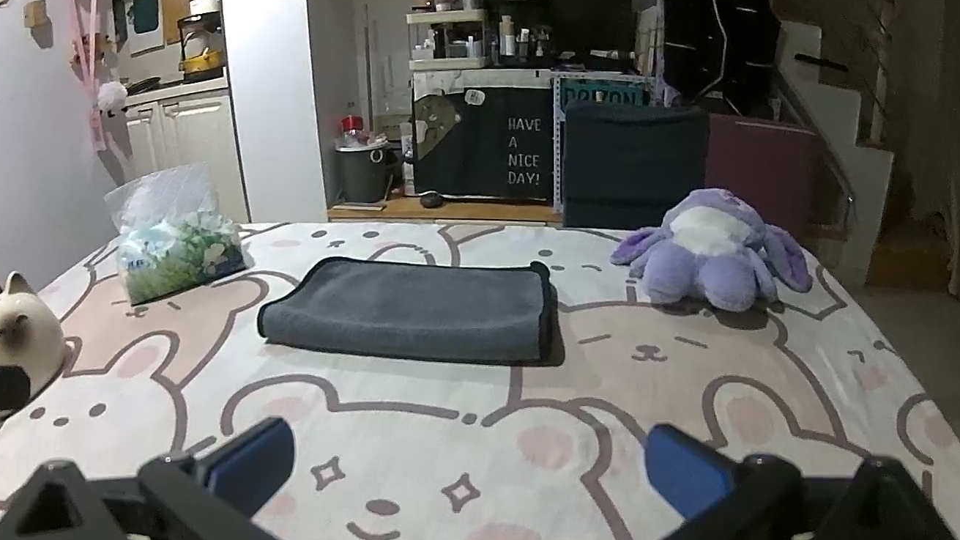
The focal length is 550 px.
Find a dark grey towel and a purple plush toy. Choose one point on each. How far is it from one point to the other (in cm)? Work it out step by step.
Dark grey towel: at (441, 313), depth ~ 55.7 cm
Purple plush toy: at (709, 250), depth ~ 54.8 cm
Gap across the image ~ 29.6 cm
Depth gap = 55.7 - 54.8 = 0.9 cm
Straight-line distance = sqrt(gap across the image**2 + depth gap**2) = sqrt(29.6**2 + 0.9**2) = 29.6 cm
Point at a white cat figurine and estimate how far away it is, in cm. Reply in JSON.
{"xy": [17, 330], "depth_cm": 42.2}
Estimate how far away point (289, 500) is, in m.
0.352
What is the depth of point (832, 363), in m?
0.459
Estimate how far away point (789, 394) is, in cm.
42.7
